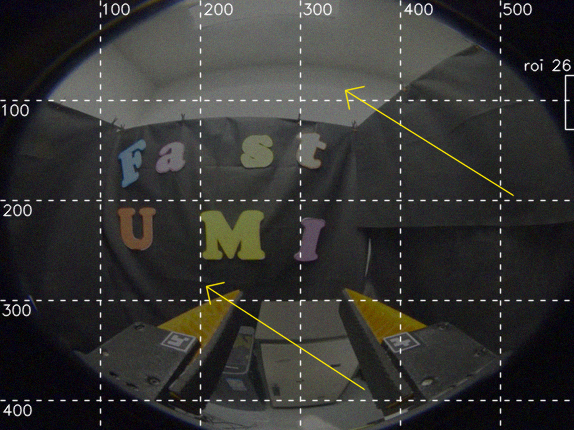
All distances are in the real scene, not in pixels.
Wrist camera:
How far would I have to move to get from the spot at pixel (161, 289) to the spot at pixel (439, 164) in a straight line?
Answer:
1.505 m
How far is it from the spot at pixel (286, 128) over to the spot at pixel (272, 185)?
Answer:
0.415 m
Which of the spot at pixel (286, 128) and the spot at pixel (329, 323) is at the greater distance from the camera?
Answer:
The spot at pixel (286, 128)
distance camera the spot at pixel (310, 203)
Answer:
1.022 m
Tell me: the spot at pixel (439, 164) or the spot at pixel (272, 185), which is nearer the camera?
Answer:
The spot at pixel (439, 164)
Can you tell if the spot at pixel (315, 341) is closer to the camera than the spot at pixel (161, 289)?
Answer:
Yep
